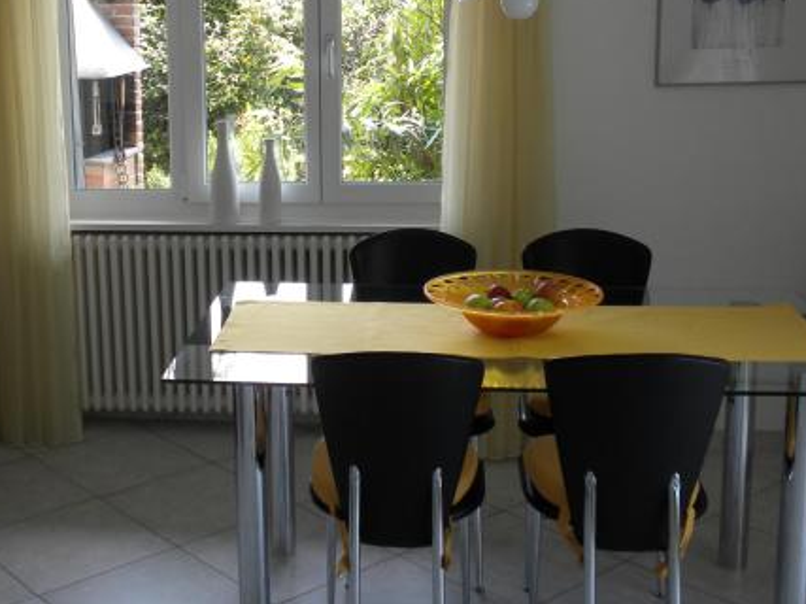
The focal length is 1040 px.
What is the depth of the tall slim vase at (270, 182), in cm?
400.8
